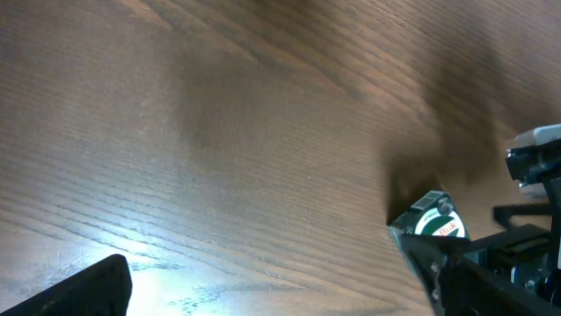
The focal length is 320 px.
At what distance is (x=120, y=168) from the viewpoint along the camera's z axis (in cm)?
24.7

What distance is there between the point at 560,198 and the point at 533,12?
11.94 inches

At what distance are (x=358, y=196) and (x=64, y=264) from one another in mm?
246

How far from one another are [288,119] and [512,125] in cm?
26.6

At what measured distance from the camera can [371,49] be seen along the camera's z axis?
0.307 m

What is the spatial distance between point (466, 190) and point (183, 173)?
28.9 cm

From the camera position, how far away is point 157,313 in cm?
25.5

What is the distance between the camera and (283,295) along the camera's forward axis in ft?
0.937

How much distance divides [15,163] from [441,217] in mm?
343

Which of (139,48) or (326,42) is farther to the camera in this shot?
(326,42)

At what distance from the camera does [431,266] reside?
22.1cm

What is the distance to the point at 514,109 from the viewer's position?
36.1 cm

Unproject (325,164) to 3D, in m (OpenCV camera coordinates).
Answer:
(0.041, 0.006, 0.295)

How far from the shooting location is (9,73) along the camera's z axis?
22.6 cm

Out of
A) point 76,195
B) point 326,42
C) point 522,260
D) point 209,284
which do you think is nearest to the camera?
point 522,260

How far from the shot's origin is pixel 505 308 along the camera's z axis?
2.65 inches

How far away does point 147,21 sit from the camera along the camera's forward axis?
0.827 ft

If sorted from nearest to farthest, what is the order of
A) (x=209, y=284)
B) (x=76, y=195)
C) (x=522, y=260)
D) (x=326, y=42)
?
(x=522, y=260) → (x=76, y=195) → (x=209, y=284) → (x=326, y=42)

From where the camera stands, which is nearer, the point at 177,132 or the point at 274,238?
the point at 177,132

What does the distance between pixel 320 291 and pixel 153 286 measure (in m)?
0.144

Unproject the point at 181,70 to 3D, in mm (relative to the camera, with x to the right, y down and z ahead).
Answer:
(-79, -70, 259)

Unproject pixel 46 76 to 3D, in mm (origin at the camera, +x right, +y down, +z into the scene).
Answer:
(-169, -59, 233)
